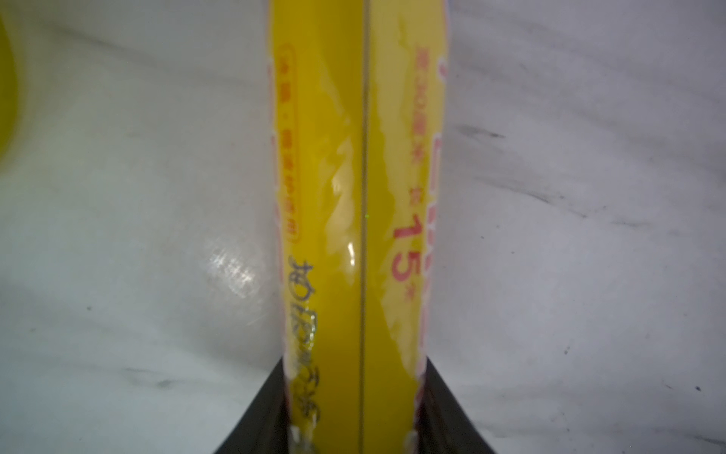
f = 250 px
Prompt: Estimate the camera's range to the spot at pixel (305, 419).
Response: 6.2cm

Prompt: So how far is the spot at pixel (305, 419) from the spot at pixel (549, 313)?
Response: 9.8cm

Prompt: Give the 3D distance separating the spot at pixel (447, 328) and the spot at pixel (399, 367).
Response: 4.3cm

